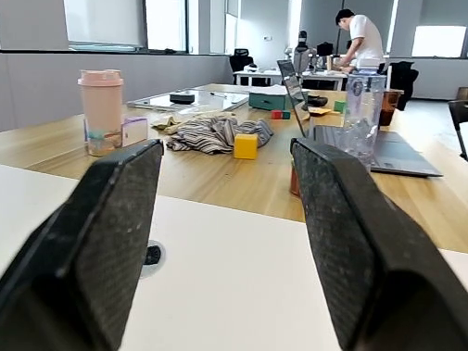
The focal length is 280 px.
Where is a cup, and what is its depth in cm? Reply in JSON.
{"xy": [100, 84], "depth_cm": 58.6}
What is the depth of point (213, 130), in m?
0.714
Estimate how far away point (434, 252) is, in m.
0.055
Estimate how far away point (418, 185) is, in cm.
51.5
